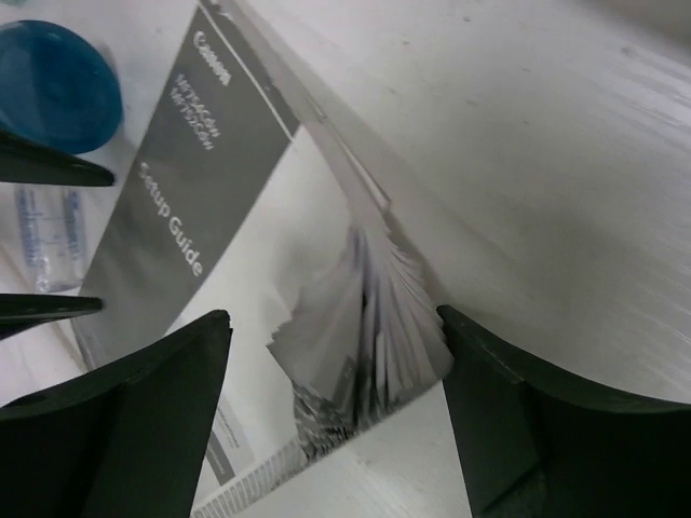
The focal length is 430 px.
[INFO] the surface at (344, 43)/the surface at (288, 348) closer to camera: surface at (288, 348)
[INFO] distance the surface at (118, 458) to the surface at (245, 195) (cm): 12.6
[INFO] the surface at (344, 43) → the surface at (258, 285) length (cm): 10.3
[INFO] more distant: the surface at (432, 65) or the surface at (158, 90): surface at (158, 90)
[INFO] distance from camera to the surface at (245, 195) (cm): 18.5
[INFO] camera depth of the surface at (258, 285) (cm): 18.8
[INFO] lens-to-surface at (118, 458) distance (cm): 7.7
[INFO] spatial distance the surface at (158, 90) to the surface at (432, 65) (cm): 15.2
